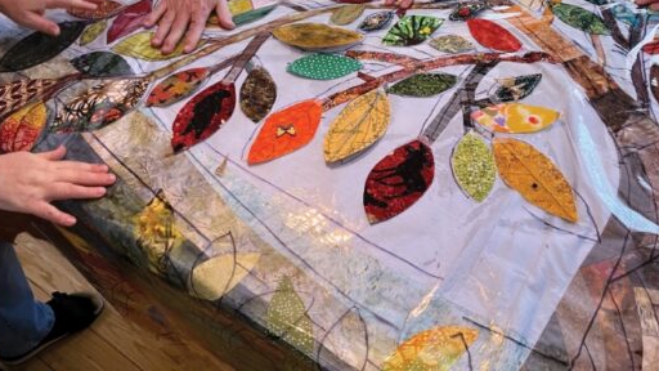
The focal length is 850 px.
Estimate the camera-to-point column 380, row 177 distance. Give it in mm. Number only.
1038
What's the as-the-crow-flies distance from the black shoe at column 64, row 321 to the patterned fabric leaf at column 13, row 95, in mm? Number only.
454
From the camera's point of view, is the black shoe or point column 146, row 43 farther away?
black shoe
